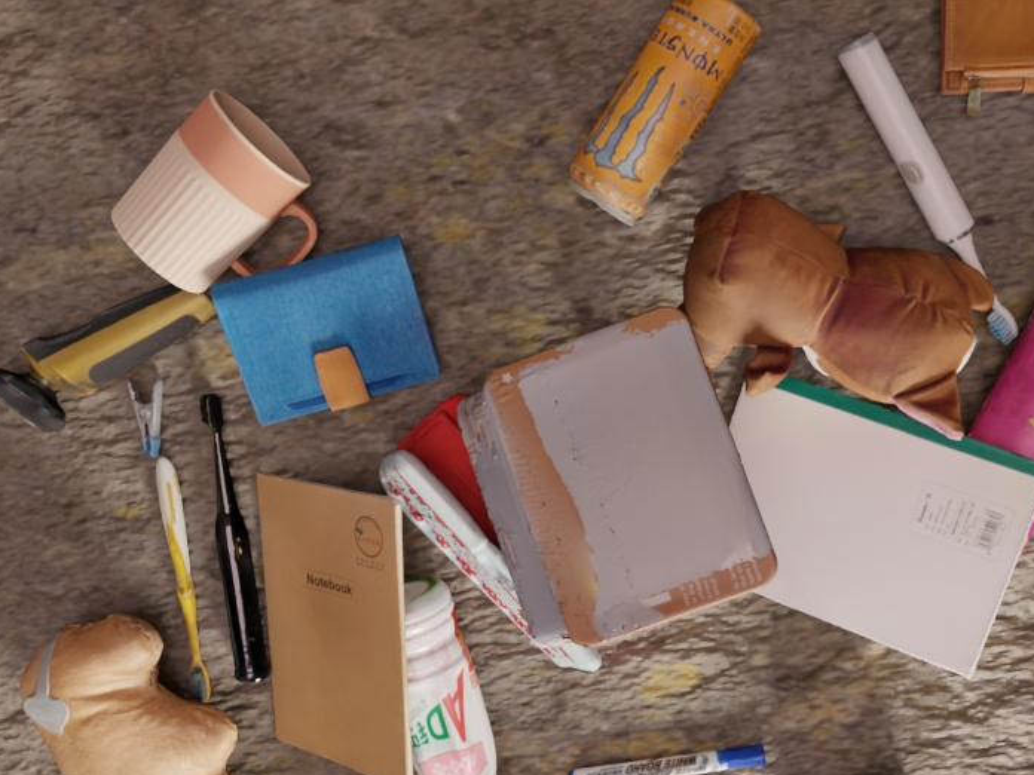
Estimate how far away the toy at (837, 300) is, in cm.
86.6
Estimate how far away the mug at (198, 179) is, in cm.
90.2
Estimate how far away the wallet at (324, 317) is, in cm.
91.5
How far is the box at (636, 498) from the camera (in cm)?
83.8
